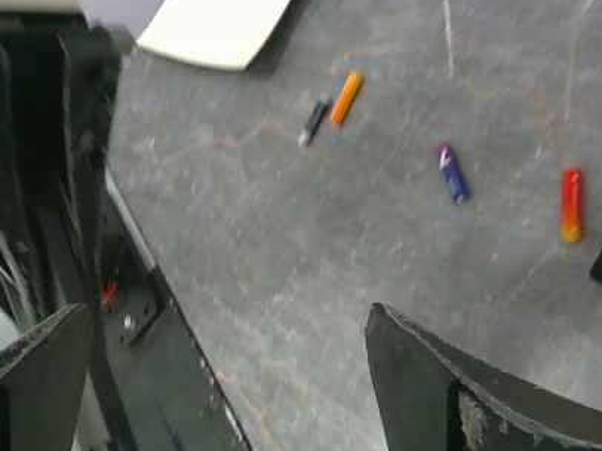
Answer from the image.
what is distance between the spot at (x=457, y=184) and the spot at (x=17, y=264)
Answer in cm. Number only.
28.0
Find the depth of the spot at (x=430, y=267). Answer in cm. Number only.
38.9
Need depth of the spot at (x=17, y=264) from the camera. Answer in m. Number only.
0.197
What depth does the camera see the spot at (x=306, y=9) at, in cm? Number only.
54.2
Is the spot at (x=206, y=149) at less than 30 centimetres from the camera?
no
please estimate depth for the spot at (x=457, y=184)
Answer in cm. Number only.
38.7
